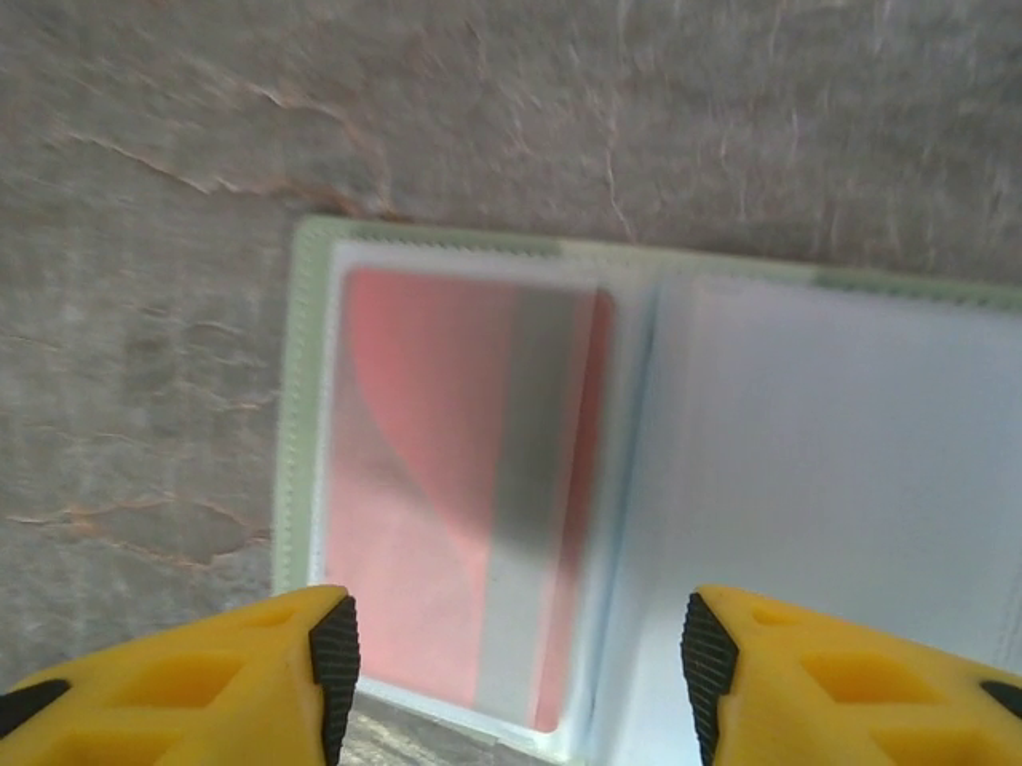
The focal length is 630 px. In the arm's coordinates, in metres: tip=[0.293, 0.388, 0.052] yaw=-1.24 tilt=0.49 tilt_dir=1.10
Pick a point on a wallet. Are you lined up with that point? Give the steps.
Wallet: pixel (545, 438)
Spot straight below the gripper: (565, 553)
Offset right in the picture ~ -0.004 m
Offset up in the picture ~ 0.022 m
Picture right, in the arm's axes = (cos(yaw), sin(yaw)) = (cos(-1.24), sin(-1.24)) = (0.325, -0.946)
Picture up, in the arm's axes = (-sin(yaw), cos(yaw)) = (0.946, 0.325)
Move = offset right * picture right + offset up * picture up = -0.004 * (0.325, -0.946) + 0.022 * (0.946, 0.325) = (0.020, 0.011) m
Goal = tip + move = (0.293, 0.388) + (0.020, 0.011) = (0.313, 0.399) m
Length of the move = sqrt(0.020**2 + 0.011**2) = 0.023 m
Lined up (within 0.02 m)? 0.023 >= 0.02, so no
